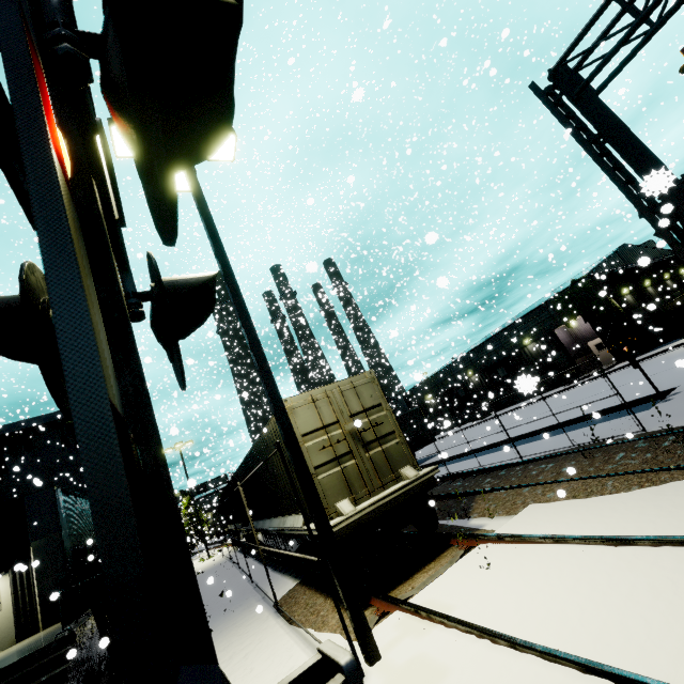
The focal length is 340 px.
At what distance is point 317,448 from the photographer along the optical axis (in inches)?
291

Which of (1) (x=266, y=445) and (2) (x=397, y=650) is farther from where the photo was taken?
(1) (x=266, y=445)

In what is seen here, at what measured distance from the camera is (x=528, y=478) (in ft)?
29.3

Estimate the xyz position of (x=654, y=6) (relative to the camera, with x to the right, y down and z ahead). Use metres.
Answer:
(6.29, -6.74, 6.88)

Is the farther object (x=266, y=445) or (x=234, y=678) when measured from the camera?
(x=266, y=445)

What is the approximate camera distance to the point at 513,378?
38594 millimetres

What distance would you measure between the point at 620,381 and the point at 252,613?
23.6 metres

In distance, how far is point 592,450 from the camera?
28.4 ft

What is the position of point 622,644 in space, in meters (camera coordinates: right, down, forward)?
(2.45, 2.65, 2.99)

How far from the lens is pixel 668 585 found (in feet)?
11.2

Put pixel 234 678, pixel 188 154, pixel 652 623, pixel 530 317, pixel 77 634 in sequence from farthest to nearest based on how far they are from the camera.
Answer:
pixel 530 317, pixel 77 634, pixel 234 678, pixel 652 623, pixel 188 154

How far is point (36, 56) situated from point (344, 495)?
739cm

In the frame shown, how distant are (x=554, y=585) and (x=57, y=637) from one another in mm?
11883

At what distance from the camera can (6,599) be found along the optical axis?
505 inches

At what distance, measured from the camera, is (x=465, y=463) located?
61.2 ft

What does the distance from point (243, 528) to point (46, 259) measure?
20334mm

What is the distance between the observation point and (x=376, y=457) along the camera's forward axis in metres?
7.76

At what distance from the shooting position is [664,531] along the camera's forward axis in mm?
4281

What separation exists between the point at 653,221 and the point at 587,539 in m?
7.10

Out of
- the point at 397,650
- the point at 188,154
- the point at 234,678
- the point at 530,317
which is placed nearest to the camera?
the point at 188,154

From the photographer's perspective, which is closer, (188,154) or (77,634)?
(188,154)

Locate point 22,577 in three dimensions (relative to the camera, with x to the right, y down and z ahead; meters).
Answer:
(-12.31, 9.09, 13.20)

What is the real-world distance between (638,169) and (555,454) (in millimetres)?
7383
